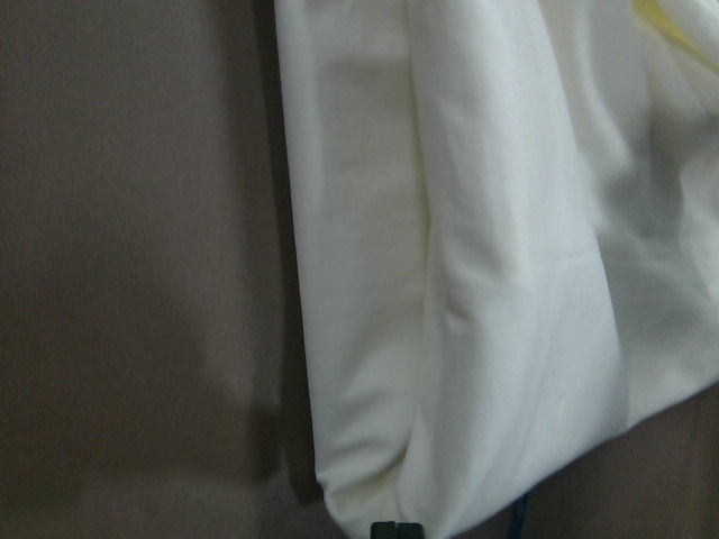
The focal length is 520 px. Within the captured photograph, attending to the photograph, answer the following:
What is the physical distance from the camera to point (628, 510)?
31.3 centimetres

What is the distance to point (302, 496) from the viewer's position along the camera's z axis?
0.599ft

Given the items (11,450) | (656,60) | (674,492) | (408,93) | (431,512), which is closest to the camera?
(11,450)

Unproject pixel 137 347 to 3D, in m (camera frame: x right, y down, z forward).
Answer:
(-0.064, 0.022, 0.150)

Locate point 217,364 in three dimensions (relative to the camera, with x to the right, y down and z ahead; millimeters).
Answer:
(-44, 29, 163)

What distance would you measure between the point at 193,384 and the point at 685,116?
0.827ft

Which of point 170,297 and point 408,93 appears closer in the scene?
point 170,297

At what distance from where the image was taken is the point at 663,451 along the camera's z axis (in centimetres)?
33.3

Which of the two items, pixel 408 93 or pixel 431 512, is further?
pixel 408 93

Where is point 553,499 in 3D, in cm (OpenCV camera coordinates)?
(9.9, 11.7, 26.9)

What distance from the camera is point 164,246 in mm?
152

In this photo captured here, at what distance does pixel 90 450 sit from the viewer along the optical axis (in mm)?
145

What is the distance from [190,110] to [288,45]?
1.49 inches

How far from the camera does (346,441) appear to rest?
0.174 m

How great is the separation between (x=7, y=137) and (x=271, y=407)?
0.353 feet

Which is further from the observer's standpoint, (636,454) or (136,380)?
(636,454)

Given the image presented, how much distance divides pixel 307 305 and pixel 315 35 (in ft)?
0.289

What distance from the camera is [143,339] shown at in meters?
0.151

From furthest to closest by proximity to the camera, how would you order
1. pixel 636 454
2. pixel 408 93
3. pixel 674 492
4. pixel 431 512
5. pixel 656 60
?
pixel 674 492
pixel 636 454
pixel 656 60
pixel 408 93
pixel 431 512

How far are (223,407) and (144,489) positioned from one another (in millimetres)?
31

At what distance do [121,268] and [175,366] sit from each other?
0.033m

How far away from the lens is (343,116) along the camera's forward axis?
17.8cm

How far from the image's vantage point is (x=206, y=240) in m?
0.158
